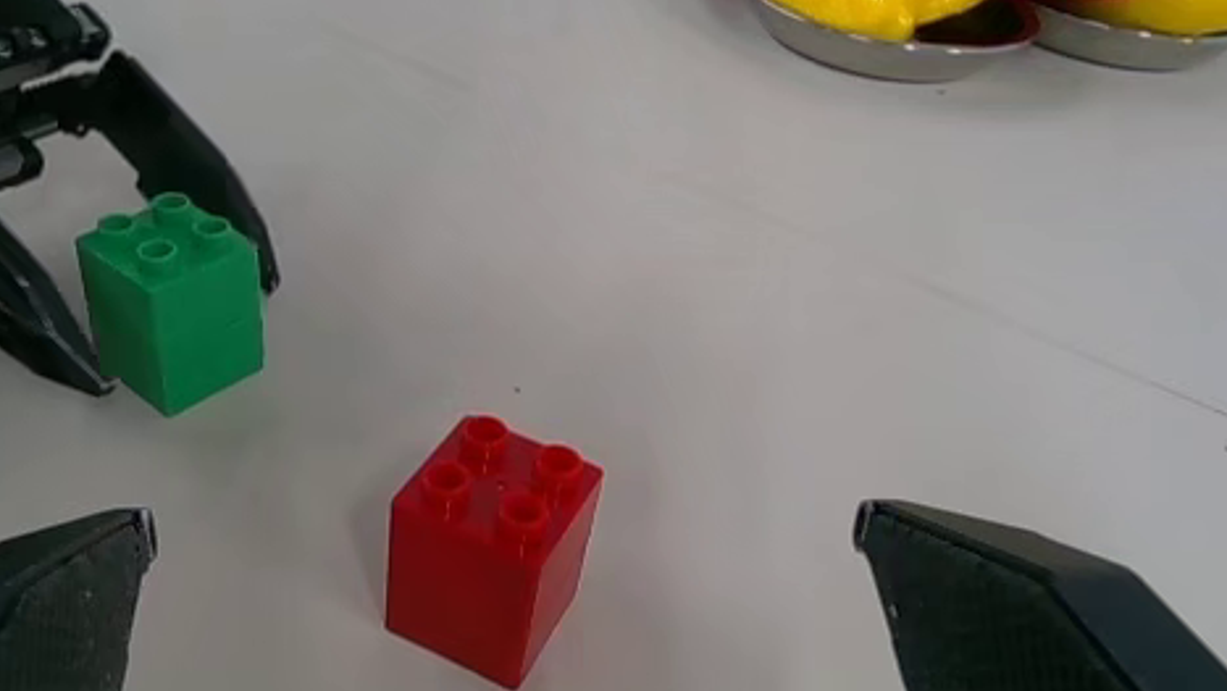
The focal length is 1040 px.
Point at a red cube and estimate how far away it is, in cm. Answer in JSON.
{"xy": [492, 524], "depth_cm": 19.0}
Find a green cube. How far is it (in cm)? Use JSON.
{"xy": [172, 282], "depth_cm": 23.6}
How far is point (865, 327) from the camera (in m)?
0.32
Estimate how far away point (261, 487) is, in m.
0.25
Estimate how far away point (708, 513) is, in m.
0.25
